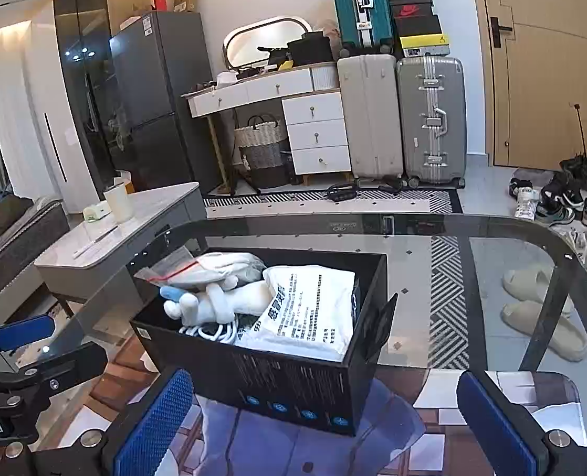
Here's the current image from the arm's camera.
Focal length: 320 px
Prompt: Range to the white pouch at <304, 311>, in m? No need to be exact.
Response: 0.21

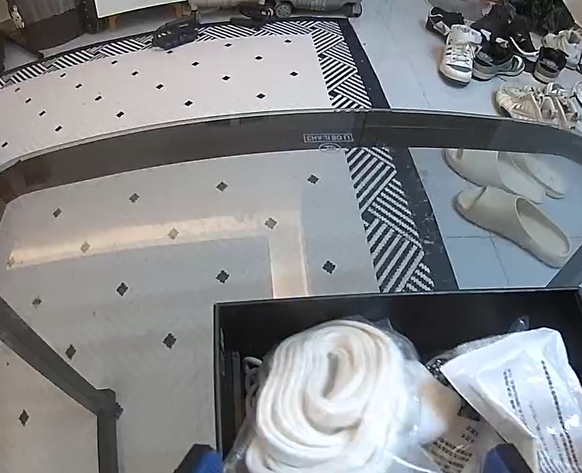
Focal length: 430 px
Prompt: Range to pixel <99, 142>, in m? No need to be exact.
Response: 0.36

